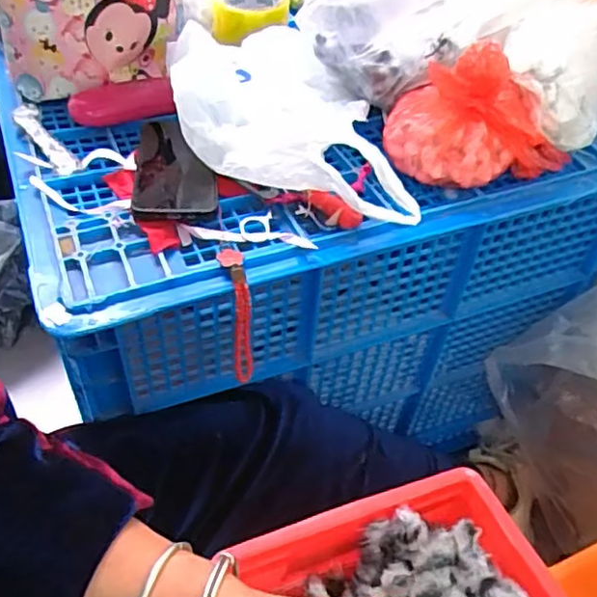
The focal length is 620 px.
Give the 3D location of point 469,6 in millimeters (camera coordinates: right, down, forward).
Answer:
(156, -274, 609)

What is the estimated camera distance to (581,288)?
777 mm

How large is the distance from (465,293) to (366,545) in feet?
1.009

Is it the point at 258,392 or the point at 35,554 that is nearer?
the point at 35,554

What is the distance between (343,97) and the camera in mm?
683

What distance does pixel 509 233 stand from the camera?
658mm

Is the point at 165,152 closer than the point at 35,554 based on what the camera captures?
No

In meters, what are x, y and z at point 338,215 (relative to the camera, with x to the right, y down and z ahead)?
(0.033, -0.075, 0.572)

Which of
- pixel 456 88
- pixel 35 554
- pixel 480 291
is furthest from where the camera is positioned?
pixel 480 291

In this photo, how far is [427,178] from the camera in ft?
1.982

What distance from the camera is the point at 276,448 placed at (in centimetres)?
60.6

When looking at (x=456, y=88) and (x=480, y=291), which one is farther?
(x=480, y=291)

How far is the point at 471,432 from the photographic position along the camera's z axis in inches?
38.59

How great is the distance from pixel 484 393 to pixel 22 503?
714mm

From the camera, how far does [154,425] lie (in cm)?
58.0

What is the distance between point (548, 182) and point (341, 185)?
0.216 metres

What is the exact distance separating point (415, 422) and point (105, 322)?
523 millimetres

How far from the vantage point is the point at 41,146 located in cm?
62.8

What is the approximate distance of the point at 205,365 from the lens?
607 mm

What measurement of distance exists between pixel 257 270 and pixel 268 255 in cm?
2.1

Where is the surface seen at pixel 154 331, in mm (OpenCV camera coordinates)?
(-130, 30, 541)

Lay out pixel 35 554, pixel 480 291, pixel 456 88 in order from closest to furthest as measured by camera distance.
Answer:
pixel 35 554, pixel 456 88, pixel 480 291

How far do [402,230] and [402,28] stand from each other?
205 millimetres
